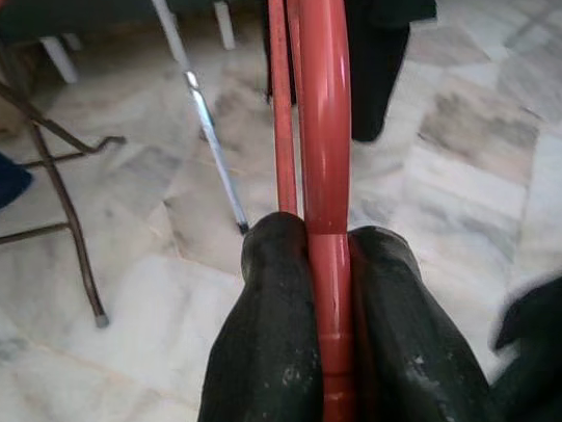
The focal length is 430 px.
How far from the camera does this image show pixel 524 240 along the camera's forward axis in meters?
0.925

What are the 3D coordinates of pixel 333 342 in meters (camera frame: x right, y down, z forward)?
(0.009, 0.023, 0.073)

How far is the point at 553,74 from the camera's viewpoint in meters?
1.290

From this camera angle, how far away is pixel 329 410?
71 millimetres

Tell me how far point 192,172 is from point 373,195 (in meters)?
0.495

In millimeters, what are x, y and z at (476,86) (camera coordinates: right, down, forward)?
(601, -383, 1288)

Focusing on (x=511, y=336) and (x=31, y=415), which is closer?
(x=511, y=336)

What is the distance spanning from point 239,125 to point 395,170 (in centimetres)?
48.9

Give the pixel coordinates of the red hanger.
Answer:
[324,129]

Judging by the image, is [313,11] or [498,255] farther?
[498,255]

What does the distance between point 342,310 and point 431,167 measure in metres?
1.091

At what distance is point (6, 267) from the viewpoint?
1.023 metres

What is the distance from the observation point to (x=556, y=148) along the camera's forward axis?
1087 mm

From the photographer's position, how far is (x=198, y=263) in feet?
3.193

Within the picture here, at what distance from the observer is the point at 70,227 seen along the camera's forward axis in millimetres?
892

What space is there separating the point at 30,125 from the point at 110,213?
1.076 feet

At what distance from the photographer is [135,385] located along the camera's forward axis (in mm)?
814

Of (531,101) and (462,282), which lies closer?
(462,282)
